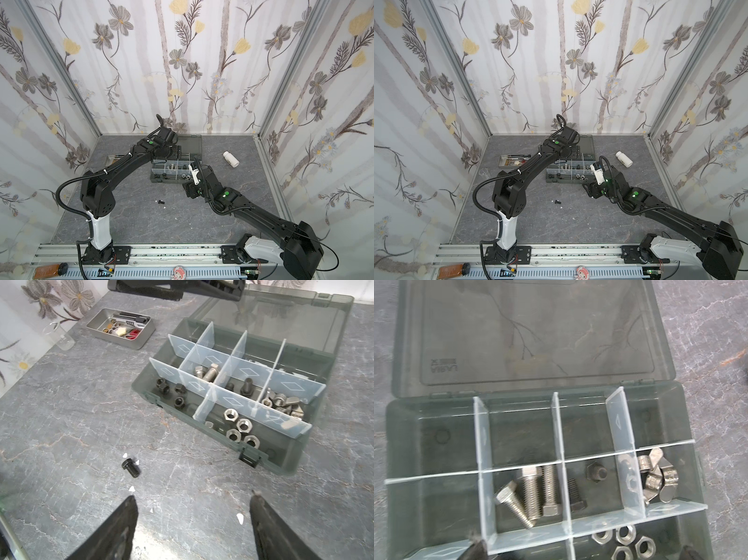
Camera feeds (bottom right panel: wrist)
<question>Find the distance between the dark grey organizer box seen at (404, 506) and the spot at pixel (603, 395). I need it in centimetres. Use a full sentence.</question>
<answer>The distance separating the dark grey organizer box seen at (404, 506) and the spot at pixel (603, 395) is roughly 22.2 centimeters.</answer>
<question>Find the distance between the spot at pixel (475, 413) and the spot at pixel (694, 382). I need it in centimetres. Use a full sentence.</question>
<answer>The distance separating the spot at pixel (475, 413) and the spot at pixel (694, 382) is roughly 27.9 centimeters.</answer>
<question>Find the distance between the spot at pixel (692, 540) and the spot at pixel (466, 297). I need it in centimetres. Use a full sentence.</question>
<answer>The distance separating the spot at pixel (692, 540) and the spot at pixel (466, 297) is roughly 36.5 centimeters.</answer>
